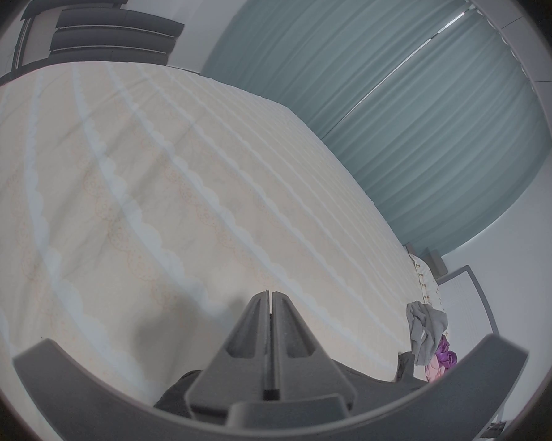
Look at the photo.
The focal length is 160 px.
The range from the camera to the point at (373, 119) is 100.9 centimetres.
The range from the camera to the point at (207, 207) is 16.1 centimetres.
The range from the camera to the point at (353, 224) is 43.5 centimetres.
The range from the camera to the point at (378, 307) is 29.1 centimetres.
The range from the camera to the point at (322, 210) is 33.9 centimetres.
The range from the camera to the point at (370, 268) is 35.9 centimetres.
